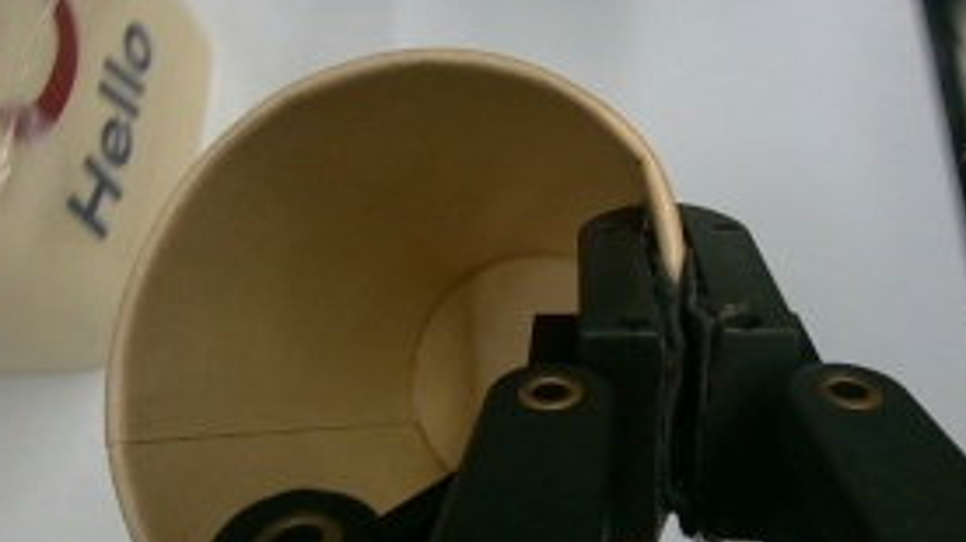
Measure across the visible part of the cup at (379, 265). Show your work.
Physical size ~ 8.5 cm
Opposite edges: (119, 498), (579, 88)
Size in the image = sqrt((579 - 119)**2 + (498 - 88)**2) = 616 px
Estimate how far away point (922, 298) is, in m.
0.256
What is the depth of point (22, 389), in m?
0.252
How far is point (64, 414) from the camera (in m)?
0.249
